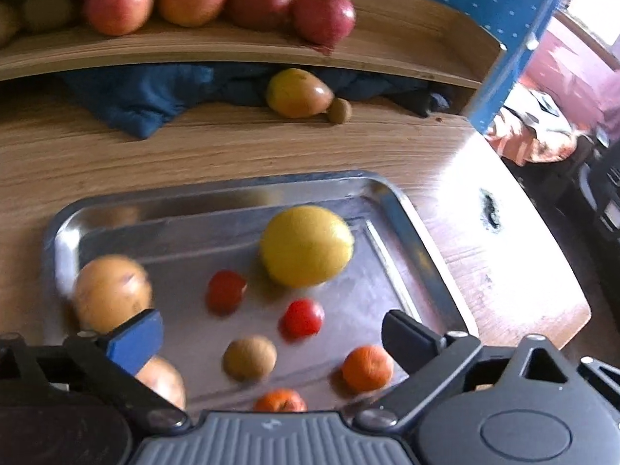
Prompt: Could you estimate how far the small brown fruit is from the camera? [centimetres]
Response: That's 19.8 cm.

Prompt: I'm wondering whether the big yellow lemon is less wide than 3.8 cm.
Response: no

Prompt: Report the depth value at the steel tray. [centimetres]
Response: 29.4 cm, roughly.

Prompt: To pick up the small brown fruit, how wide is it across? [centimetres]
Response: Somewhere near 3.2 cm.

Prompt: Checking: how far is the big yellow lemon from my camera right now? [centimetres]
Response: I'd estimate 22.1 cm.

